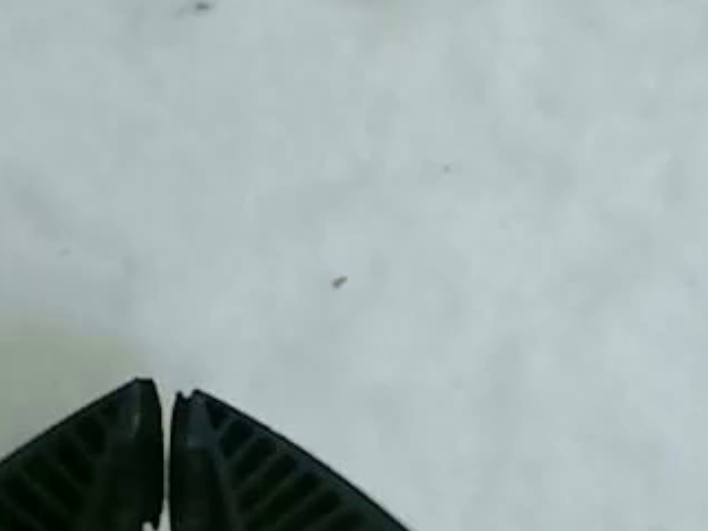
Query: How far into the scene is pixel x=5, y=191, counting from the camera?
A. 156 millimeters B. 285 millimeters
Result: A. 156 millimeters
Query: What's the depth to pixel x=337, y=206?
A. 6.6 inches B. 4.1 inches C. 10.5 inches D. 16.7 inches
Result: A. 6.6 inches
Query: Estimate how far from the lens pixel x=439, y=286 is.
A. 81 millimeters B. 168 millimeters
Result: B. 168 millimeters
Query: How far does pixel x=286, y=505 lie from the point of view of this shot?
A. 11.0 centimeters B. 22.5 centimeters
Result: A. 11.0 centimeters
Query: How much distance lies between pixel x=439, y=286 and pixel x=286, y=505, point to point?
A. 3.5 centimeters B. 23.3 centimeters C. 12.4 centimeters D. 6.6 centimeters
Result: D. 6.6 centimeters
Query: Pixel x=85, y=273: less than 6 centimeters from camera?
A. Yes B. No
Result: B. No
